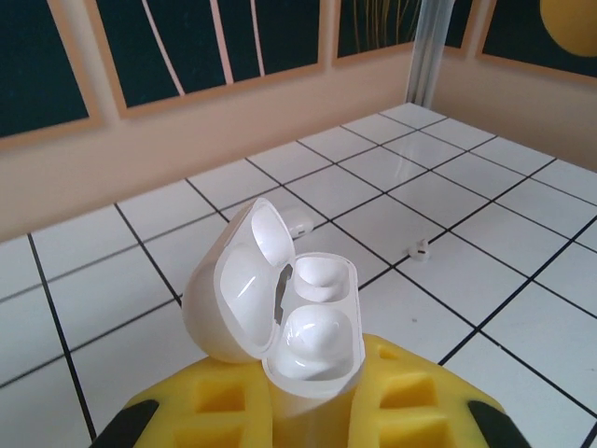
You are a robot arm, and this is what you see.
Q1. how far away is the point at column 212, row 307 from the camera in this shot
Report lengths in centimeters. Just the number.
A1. 6.5

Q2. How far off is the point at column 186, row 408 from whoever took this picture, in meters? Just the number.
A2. 0.061

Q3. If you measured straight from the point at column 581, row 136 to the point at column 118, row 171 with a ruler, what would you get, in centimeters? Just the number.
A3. 70.7

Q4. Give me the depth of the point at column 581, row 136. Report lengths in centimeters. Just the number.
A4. 59.3

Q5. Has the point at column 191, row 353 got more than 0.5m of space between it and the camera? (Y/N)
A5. N.

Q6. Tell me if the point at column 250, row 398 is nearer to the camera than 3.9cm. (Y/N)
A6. N.

